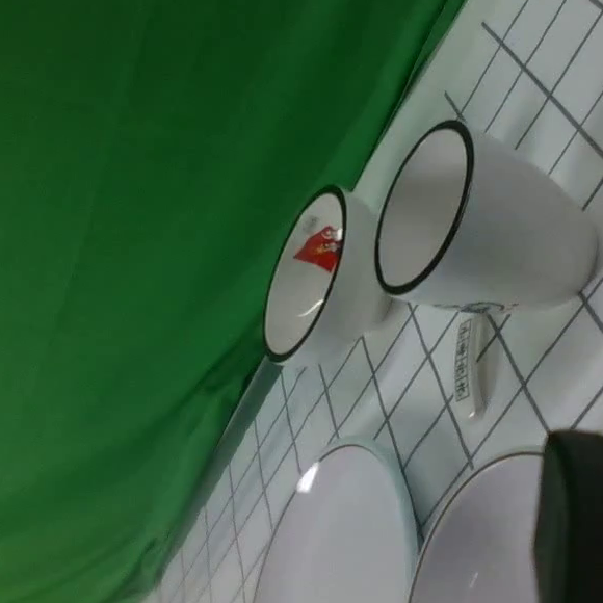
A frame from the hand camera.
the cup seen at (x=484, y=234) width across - 9.5 centimeters
